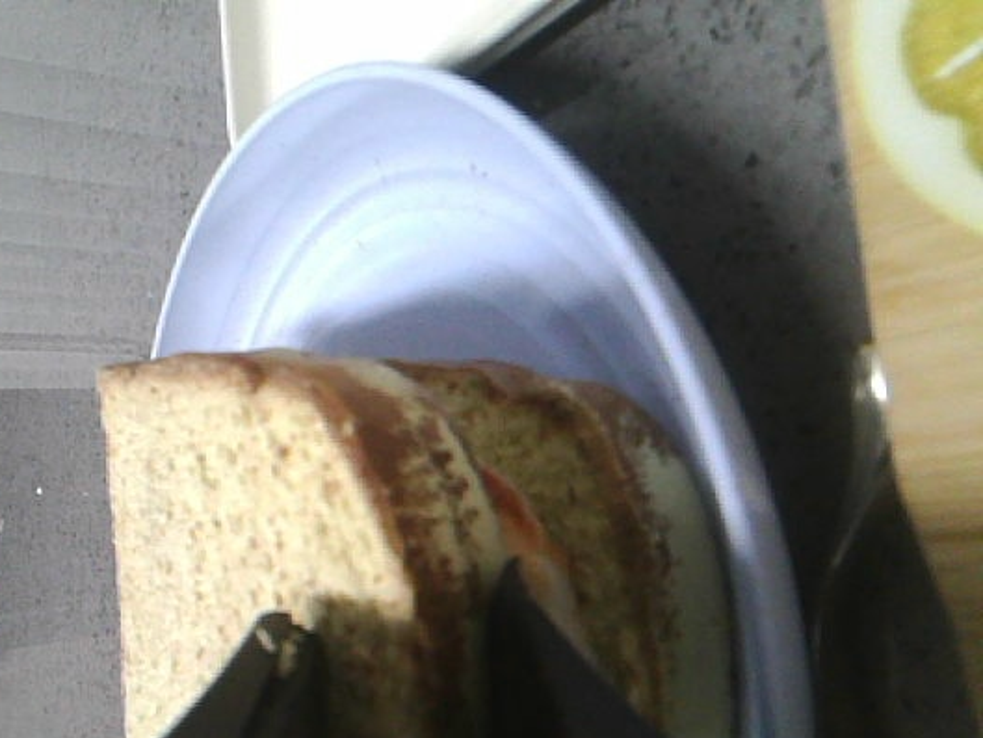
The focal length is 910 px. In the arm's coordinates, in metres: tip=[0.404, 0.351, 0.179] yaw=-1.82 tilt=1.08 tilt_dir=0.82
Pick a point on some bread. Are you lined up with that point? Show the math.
Bread: at (307, 487)
Going straight down, the gripper lands at: (405, 676)
Gap right in the picture ≈ 0.000 m
Gap up in the picture ≈ 0.024 m
Picture right, in the arm's axes = (cos(yaw), sin(yaw)) = (cos(-1.82), sin(-1.82)) = (-0.247, -0.969)
Picture up, in the arm's axes = (-sin(yaw), cos(yaw)) = (0.969, -0.247)
Move = gap right * picture right + gap up * picture up = 0.000 * (-0.247, -0.969) + 0.024 * (0.969, -0.247) = (0.023, -0.006) m
Goal = tip + move = (0.404, 0.351) + (0.023, -0.006) = (0.427, 0.345) m
Distance to move = sqrt(0.023^2 + (-0.006)^2) = 0.024 m
Lined up (within 0.02 m)? 0.024 >= 0.02, so no
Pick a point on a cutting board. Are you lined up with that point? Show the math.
Cutting board: at (918, 214)
Going straight down, the gripper lands at: (405, 676)
Gap right in the picture ≈ 0.045 m
Gap up in the picture ≈ 0.053 m
Picture right, in the arm's axes = (cos(yaw), sin(yaw)) = (cos(-1.82), sin(-1.82)) = (-0.247, -0.969)
Picture up, in the arm's axes = (-sin(yaw), cos(yaw)) = (0.969, -0.247)
Move = gap right * picture right + gap up * picture up = 0.045 * (-0.247, -0.969) + 0.053 * (0.969, -0.247) = (0.040, -0.057) m
Goal = tip + move = (0.404, 0.351) + (0.040, -0.057) = (0.444, 0.294) m
Distance to move = sqrt(0.040^2 + (-0.057)^2) = 0.070 m
Lined up (within 0.02 m)? 0.070 >= 0.02, so no
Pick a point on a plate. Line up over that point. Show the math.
Plate: at (394, 214)
Going straight down, the gripper lands at: (405, 676)
Gap right in the picture ≈ -0.062 m
Gap up in the picture ≈ 0.083 m
Picture right, in the arm's axes = (cos(yaw), sin(yaw)) = (cos(-1.82), sin(-1.82)) = (-0.247, -0.969)
Picture up, in the arm's axes = (-sin(yaw), cos(yaw)) = (0.969, -0.247)
Move = gap right * picture right + gap up * picture up = -0.062 * (-0.247, -0.969) + 0.083 * (0.969, -0.247) = (0.096, 0.040) m
Goal = tip + move = (0.404, 0.351) + (0.096, 0.040) = (0.500, 0.391) m
Distance to move = sqrt(0.096^2 + 0.040^2) = 0.104 m
Lined up to begin with (within 0.02 m)? 0.104 >= 0.02, so no
